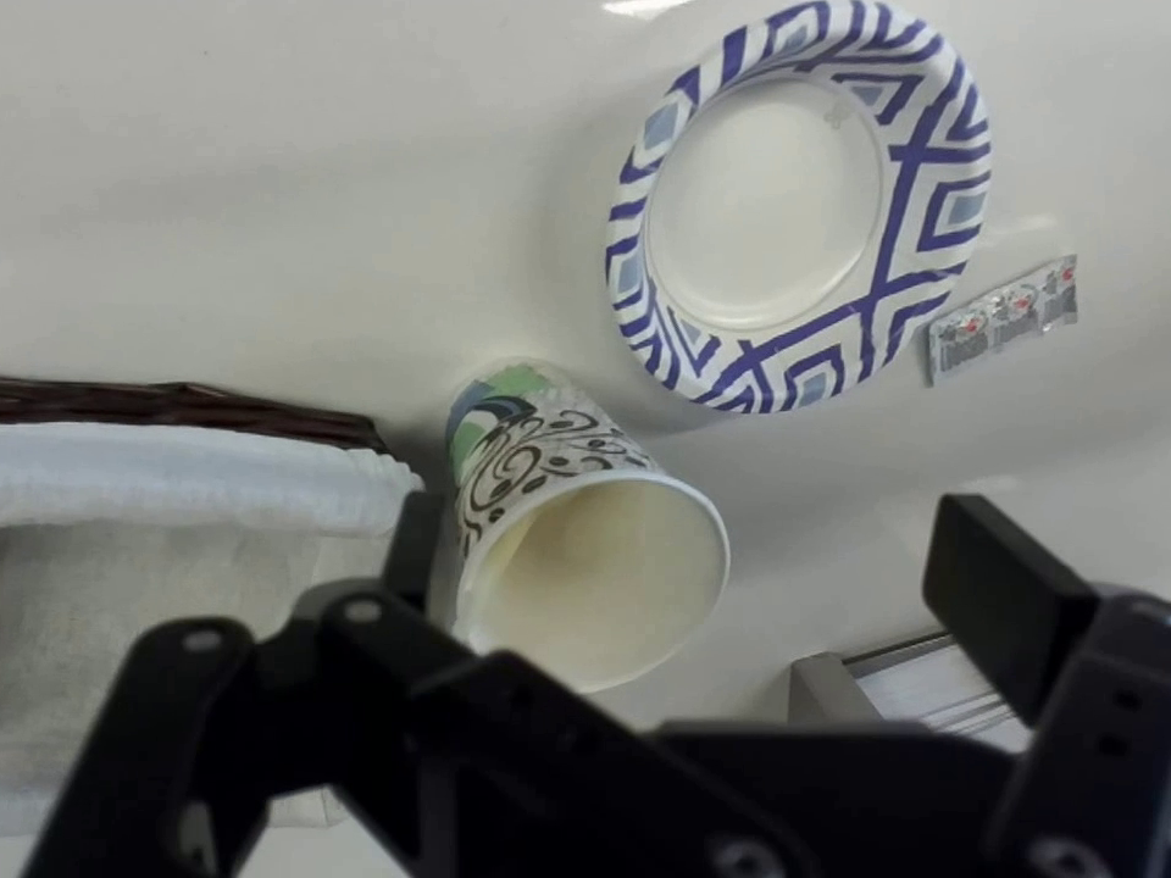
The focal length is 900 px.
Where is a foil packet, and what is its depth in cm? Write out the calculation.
Location: (1003, 318)
Opposite edges: (927, 352), (1075, 285)
Apparent span = √((1075 − 927)² + (352 − 285)²) = 162 px
Actual span ≈ 7.4 cm
Depth = focal length × actual span / apparent span = 900 × 7.4 / 162 = 41.1 cm
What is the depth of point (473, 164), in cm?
31.7
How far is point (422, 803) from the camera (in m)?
0.098
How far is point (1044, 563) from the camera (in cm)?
13.1
